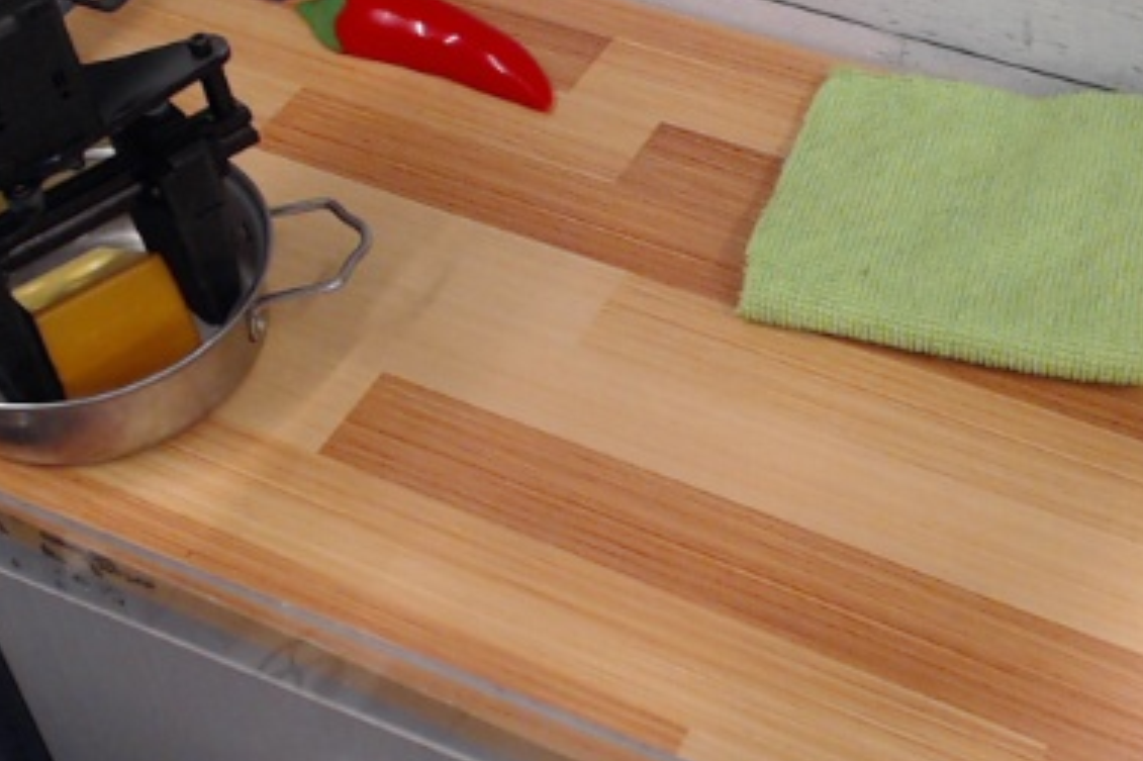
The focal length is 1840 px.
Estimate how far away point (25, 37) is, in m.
0.401
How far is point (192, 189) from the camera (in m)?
0.443
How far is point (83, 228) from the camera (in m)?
0.438
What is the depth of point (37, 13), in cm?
40.0
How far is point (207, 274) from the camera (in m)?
0.457
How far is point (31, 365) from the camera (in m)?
0.435
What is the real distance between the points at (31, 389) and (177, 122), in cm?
7.2
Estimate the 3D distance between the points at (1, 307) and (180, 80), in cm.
6.7
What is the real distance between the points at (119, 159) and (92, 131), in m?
0.023
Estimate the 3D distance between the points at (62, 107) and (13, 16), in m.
0.025
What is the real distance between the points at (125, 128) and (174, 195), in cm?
2.7
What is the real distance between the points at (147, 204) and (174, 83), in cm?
4.1
